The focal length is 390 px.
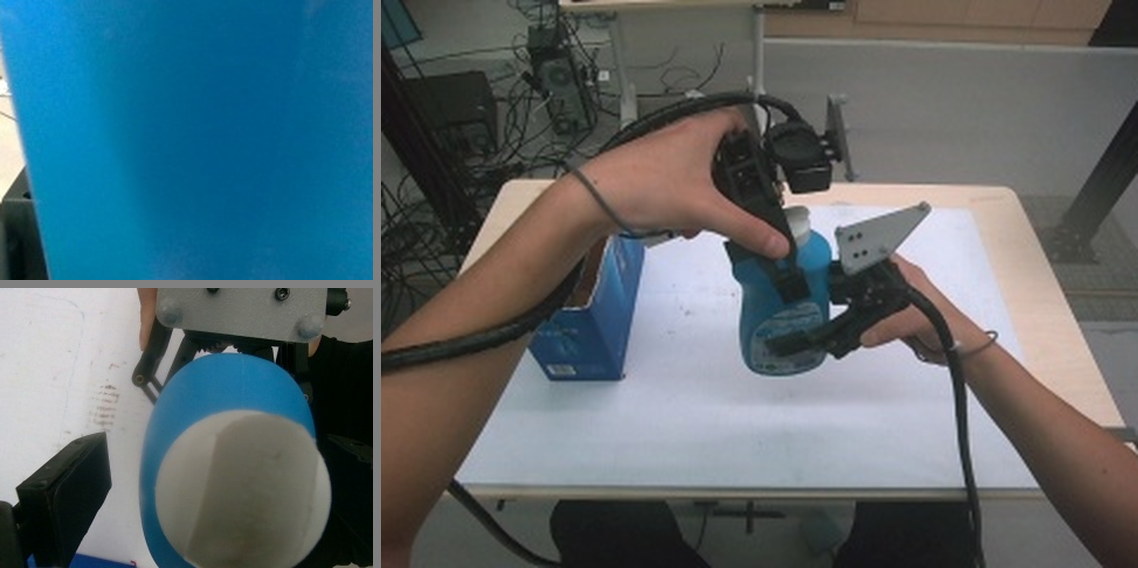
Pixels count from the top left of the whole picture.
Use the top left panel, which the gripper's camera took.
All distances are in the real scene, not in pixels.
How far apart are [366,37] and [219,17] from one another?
0.015 metres

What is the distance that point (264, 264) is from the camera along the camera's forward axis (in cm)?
5.9

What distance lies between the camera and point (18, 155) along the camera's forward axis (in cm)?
147.6

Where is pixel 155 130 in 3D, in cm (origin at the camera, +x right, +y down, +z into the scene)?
(-0.4, -0.1, 4.4)

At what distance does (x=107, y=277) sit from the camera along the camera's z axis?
60 millimetres

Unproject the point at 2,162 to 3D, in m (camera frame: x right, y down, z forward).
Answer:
(-0.712, 0.087, 1.437)

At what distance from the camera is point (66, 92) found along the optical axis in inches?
1.61

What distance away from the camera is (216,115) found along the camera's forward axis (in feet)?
0.142

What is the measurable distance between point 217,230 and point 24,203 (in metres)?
0.046

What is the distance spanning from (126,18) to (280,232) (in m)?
0.036

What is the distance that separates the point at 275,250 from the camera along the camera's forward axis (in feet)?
0.189

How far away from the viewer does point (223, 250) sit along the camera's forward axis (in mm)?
57

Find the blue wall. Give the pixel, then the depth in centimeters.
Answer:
(244, 130), 4.5 centimeters

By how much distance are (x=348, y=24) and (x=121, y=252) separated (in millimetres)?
41

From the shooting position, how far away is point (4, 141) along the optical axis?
1.537 m
